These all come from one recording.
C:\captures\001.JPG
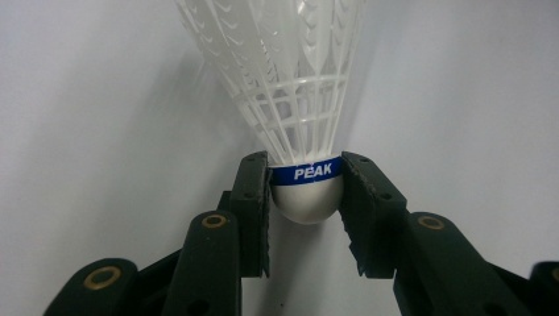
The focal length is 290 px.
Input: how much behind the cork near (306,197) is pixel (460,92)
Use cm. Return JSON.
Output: {"value_cm": 6.1}
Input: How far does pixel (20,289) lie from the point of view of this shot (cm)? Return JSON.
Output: {"value_cm": 10.3}
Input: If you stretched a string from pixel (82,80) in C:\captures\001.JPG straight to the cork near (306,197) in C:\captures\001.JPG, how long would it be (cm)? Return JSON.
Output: {"value_cm": 11.1}
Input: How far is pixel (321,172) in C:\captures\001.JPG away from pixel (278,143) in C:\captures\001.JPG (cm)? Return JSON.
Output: {"value_cm": 1.4}
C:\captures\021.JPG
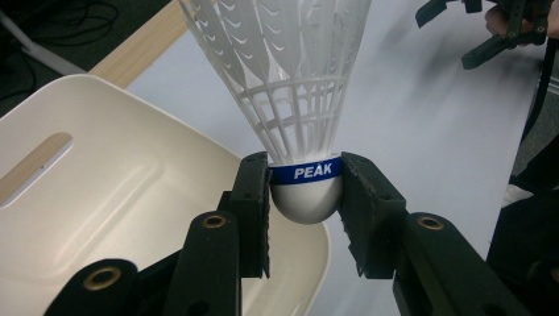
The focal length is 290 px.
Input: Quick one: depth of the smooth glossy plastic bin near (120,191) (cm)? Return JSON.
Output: {"value_cm": 33.2}
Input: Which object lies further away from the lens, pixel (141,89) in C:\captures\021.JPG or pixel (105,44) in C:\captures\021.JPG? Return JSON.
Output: {"value": "pixel (105,44) in C:\\captures\\021.JPG"}
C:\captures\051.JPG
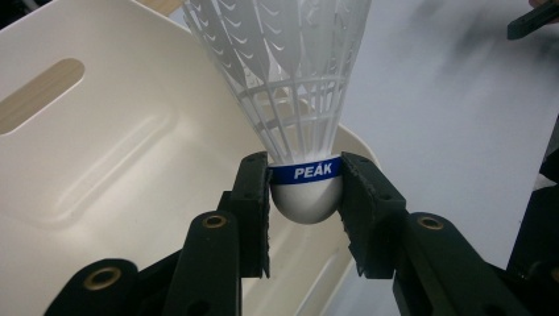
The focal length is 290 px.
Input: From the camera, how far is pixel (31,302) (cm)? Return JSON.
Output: {"value_cm": 24.8}
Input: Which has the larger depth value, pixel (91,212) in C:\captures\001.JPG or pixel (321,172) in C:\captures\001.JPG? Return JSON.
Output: {"value": "pixel (91,212) in C:\\captures\\001.JPG"}
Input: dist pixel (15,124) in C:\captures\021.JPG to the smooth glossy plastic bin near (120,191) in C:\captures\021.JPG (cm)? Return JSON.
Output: {"value_cm": 13.1}
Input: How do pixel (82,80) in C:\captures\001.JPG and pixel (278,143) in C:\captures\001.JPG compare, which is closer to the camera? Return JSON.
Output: {"value": "pixel (278,143) in C:\\captures\\001.JPG"}
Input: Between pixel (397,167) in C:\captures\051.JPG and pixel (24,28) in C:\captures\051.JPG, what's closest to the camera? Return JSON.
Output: {"value": "pixel (24,28) in C:\\captures\\051.JPG"}
